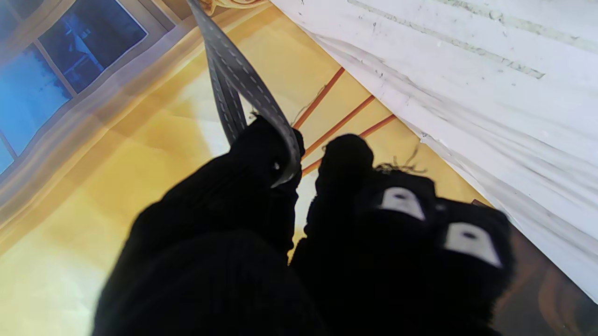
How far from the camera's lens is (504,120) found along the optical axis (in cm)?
30.2

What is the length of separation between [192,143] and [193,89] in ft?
0.395

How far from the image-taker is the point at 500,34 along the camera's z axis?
0.740 ft

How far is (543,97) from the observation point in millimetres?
239

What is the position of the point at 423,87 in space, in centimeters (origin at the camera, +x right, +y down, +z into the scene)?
(18.9, -12.6, 38.3)

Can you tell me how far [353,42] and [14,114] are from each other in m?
0.783

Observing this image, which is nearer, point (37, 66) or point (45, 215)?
point (45, 215)

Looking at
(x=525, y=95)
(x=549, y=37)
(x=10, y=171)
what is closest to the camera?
(x=549, y=37)

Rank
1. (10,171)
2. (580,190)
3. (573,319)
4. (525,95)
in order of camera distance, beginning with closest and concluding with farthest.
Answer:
(525,95) → (580,190) → (573,319) → (10,171)

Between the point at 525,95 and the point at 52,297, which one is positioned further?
the point at 52,297

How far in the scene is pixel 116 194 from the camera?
53.1 centimetres

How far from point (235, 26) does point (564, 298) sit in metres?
0.895

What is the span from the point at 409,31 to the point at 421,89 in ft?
0.346

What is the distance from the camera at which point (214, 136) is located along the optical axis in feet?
1.756

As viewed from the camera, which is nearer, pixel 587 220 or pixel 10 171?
pixel 587 220

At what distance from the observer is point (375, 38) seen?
389 millimetres

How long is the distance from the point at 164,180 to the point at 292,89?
33.3 cm

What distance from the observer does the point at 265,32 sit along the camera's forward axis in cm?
58.2

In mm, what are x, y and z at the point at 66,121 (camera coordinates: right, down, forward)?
(-521, -111, 567)

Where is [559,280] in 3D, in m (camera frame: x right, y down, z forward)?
(0.523, 0.220, 0.498)

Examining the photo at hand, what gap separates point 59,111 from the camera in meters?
0.572

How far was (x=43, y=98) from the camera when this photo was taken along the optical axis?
22.94 inches

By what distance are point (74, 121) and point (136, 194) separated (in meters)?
0.233
